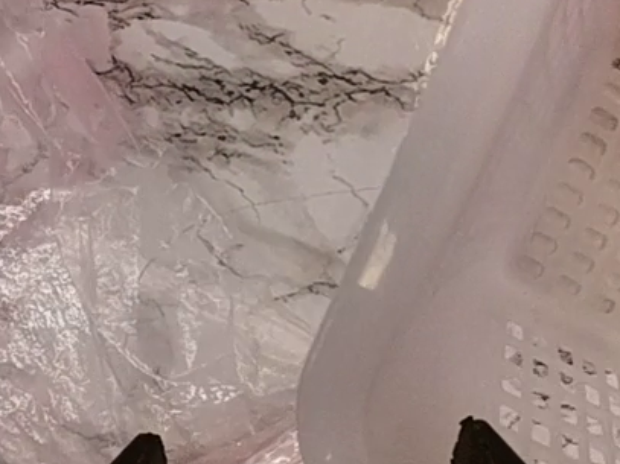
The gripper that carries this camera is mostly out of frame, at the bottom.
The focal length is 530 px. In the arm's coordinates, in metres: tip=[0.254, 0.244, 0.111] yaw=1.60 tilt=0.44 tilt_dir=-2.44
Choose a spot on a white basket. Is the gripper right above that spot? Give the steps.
White basket: pixel (543, 270)
Where the gripper would land: (378, 303)
Offset right in the picture ≈ 0.059 m
Offset up in the picture ≈ 0.016 m
Picture right, in the arm's axes = (cos(yaw), sin(yaw)) = (cos(1.60), sin(1.60)) = (-0.029, 1.000)
Picture up, in the arm's axes = (-sin(yaw), cos(yaw)) = (-1.000, -0.029)
Move = offset right × picture right + offset up × picture up = 0.059 × (-0.029, 1.000) + 0.016 × (-1.000, -0.029) = (-0.018, 0.059) m
Target = tip + move = (0.254, 0.244) + (-0.018, 0.059) = (0.236, 0.303) m
Length of the move = √((-0.018)² + 0.059²) = 0.062 m
Lined up (within 0.02 m)? 0.062 ≥ 0.02, so no
